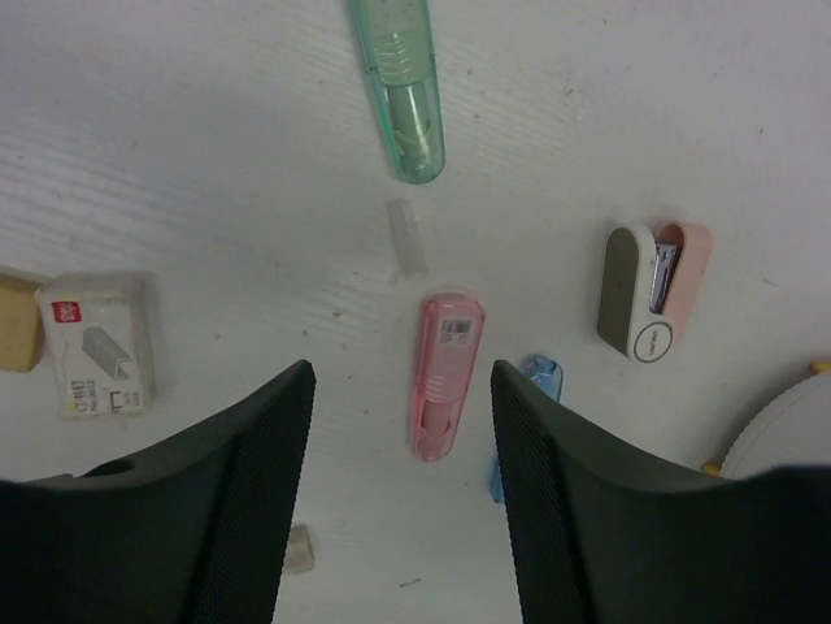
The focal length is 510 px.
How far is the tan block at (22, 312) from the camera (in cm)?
18.8
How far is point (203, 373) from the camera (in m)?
0.21
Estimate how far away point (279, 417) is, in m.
0.11
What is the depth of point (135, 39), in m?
0.17
